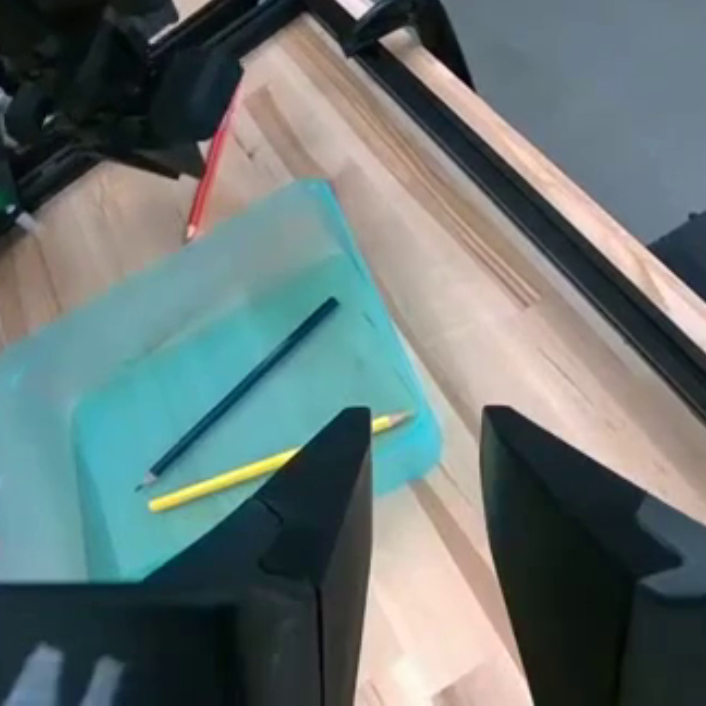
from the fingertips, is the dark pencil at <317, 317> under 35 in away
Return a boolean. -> true
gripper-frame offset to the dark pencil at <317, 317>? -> left 1.7 in, down 4.3 in, forward 13.4 in
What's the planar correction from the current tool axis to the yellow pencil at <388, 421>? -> right 0.1 in, down 5.8 in
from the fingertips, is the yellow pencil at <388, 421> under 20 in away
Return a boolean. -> true
